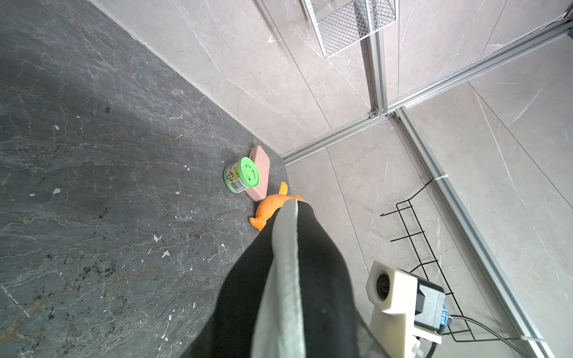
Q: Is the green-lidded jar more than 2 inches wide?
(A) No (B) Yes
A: (B)
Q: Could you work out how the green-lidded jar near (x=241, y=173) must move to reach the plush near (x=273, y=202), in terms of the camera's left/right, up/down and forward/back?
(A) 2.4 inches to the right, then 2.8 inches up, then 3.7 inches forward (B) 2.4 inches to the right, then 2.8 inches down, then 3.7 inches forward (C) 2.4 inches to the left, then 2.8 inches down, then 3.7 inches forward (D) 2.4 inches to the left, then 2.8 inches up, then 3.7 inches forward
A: (B)
